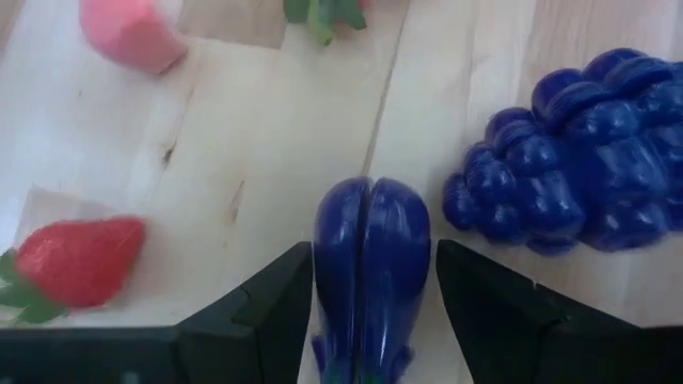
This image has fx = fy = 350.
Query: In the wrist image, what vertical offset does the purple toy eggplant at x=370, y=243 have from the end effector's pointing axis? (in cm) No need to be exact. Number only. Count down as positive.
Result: -1
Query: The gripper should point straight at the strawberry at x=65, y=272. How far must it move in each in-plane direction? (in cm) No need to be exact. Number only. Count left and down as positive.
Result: (10, 0)
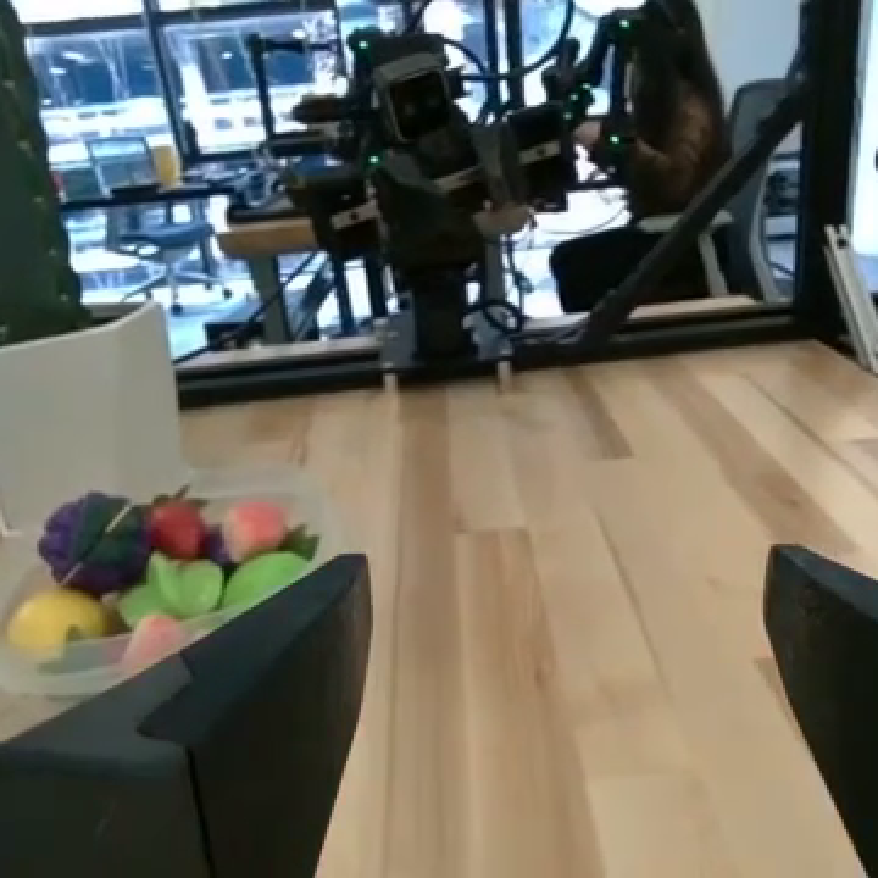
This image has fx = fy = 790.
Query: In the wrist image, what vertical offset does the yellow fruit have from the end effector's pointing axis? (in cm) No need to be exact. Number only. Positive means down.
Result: 14
